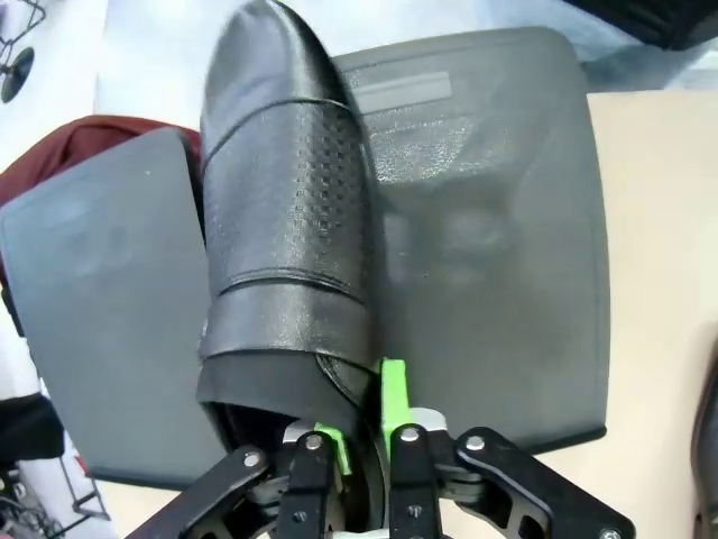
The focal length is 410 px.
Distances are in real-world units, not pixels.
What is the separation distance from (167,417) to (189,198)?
0.503 ft

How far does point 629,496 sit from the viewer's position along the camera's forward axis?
270mm

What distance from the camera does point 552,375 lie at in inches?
8.55

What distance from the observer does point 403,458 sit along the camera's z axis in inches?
3.79

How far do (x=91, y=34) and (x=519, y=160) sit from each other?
7.063ft

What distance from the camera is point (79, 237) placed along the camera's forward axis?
23.1 centimetres

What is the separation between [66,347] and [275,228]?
246mm

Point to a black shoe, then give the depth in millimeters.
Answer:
(285, 225), 126 millimeters

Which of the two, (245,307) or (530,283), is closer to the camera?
(245,307)

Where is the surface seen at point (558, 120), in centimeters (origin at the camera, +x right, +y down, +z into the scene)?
(10.2, -8.0, 18.4)

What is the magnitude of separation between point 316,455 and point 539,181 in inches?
6.66

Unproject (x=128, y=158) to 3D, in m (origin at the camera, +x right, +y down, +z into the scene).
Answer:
(-0.143, -0.072, 0.217)

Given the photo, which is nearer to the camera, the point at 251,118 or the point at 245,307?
the point at 245,307

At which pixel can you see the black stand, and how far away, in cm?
[484, 225], 20.2 cm

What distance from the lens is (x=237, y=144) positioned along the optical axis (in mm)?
148

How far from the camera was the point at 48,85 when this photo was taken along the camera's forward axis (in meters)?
1.447

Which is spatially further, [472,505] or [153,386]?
[153,386]

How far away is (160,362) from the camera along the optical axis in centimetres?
24.3

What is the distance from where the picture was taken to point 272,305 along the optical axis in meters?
0.117
